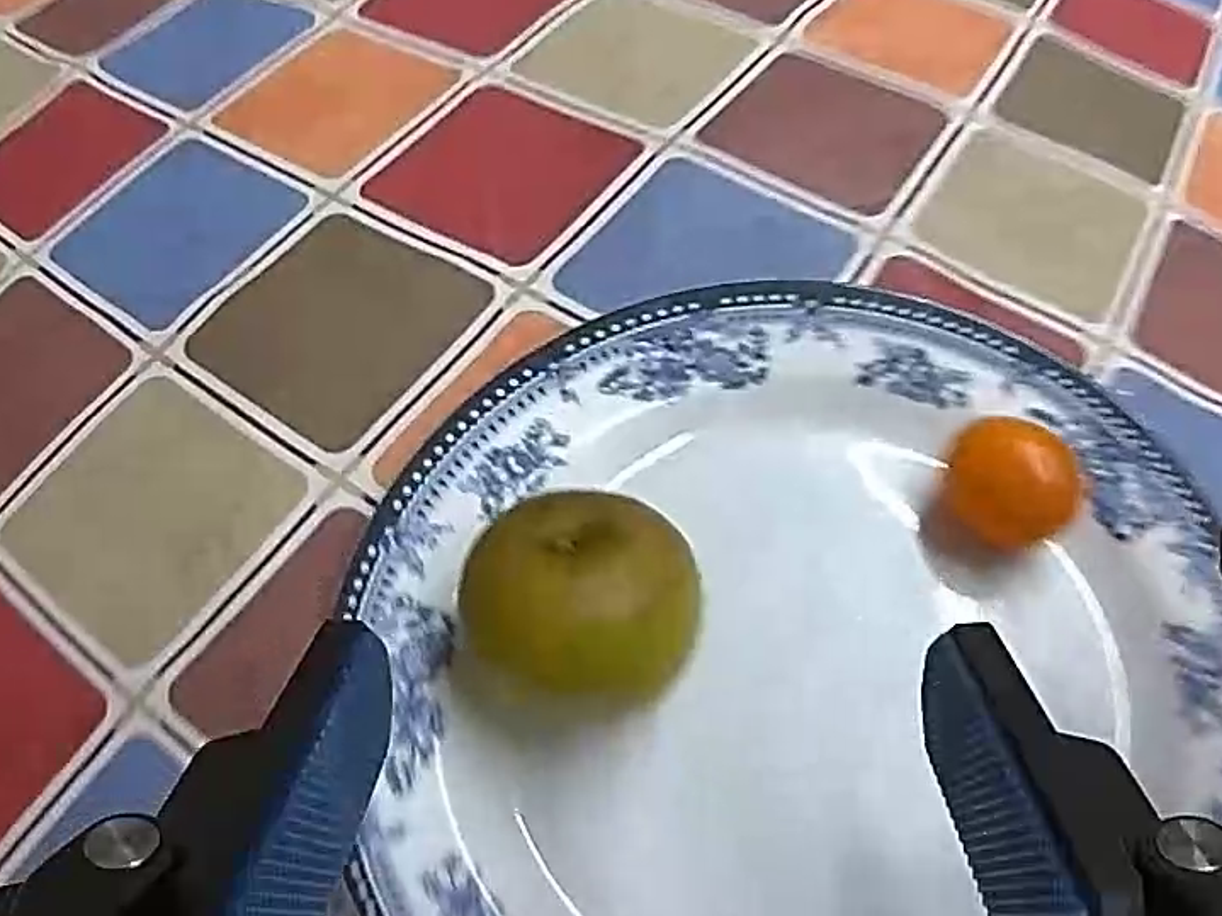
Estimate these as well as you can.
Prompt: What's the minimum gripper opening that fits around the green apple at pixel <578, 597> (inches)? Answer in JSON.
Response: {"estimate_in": 1.9}

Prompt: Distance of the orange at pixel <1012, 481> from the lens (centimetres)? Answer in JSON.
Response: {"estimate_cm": 23.0}

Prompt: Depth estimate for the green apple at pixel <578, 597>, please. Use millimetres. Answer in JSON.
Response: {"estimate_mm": 192}

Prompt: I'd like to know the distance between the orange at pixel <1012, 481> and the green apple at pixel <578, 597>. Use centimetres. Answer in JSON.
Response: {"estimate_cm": 10.5}

